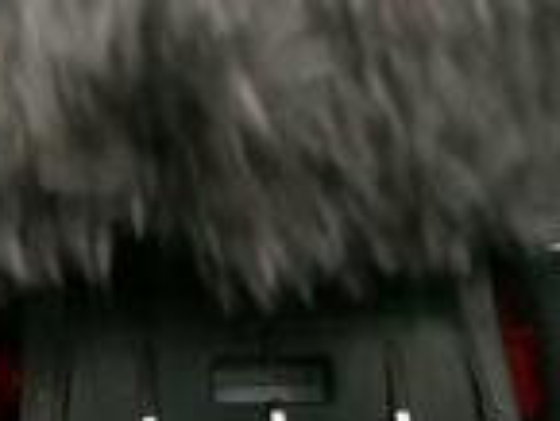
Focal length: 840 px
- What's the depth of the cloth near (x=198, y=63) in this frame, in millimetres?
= 55
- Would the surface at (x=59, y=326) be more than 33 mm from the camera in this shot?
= yes
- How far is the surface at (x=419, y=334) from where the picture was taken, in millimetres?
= 70
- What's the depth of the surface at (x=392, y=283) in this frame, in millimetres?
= 71
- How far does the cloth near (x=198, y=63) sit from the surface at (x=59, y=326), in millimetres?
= 25
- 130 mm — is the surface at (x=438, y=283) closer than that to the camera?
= yes
